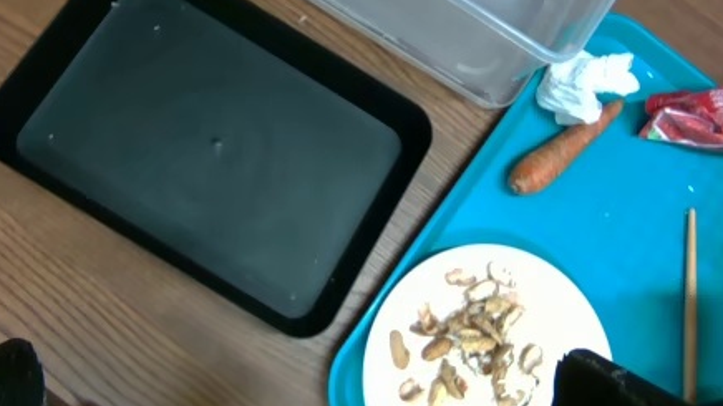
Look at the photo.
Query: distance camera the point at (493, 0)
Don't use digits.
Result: eighteen inches
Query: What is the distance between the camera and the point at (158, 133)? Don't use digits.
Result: fifteen inches
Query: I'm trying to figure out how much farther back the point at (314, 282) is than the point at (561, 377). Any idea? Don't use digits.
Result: twelve inches
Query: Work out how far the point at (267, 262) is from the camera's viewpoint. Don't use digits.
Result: fifteen inches
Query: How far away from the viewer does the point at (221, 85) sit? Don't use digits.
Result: sixteen inches
